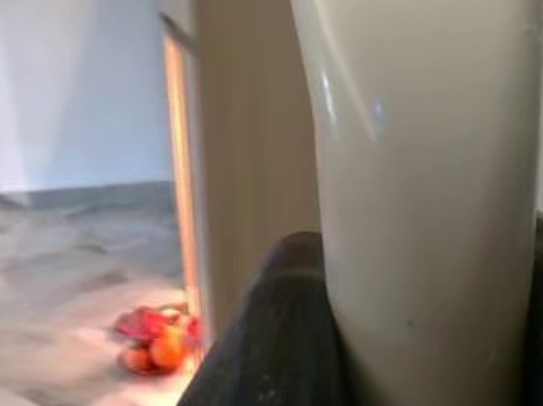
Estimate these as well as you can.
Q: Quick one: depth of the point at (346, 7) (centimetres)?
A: ~6 cm.
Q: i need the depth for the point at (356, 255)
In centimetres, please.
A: ~6 cm.
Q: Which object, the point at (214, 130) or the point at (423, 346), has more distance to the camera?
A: The point at (214, 130).
